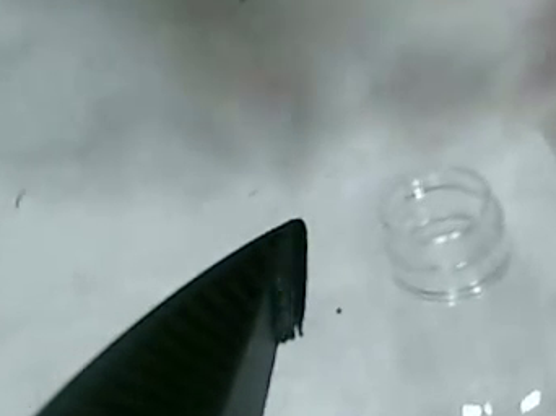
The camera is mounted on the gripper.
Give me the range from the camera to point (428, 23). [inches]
5.0 in
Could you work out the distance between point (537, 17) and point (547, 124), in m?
0.023 m
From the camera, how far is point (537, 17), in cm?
12.9 cm
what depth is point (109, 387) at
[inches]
3.9 in
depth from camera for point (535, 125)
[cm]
14.1 cm
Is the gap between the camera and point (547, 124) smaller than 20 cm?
yep
